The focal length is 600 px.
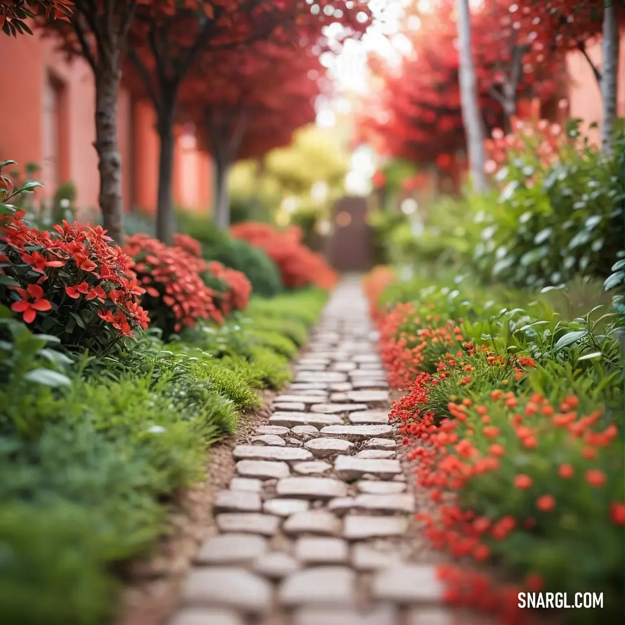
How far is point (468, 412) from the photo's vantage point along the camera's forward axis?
264cm

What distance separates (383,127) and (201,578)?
11103 millimetres

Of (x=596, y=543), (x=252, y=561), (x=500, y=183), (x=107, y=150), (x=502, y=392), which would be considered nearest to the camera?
(x=596, y=543)

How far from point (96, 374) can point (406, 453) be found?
61.4 inches

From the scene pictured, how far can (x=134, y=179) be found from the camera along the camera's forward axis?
1171 cm

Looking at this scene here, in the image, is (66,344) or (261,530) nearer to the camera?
(261,530)

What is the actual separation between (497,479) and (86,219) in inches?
256

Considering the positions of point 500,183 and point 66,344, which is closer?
point 66,344

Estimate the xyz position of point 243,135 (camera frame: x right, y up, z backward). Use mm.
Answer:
(-1434, 3678, -12445)

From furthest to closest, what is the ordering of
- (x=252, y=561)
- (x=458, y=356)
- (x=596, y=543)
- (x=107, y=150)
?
(x=107, y=150)
(x=458, y=356)
(x=252, y=561)
(x=596, y=543)

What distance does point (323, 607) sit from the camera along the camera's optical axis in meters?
1.80

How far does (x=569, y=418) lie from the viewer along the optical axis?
2.06 meters

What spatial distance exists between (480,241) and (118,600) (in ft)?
17.4

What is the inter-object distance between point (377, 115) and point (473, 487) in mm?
11051

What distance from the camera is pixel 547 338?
3.27 meters

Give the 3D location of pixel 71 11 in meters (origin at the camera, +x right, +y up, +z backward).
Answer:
(-1.46, 1.83, -3.65)

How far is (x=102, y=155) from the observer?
4648mm

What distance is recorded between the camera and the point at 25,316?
2.59 metres

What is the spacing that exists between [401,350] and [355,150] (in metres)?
21.1

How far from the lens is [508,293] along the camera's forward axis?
4.82 meters

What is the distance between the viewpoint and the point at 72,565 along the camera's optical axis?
61.2 inches

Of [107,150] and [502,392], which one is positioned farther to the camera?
[107,150]

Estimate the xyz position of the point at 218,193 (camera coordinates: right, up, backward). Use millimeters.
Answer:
(-1705, 2157, -10883)
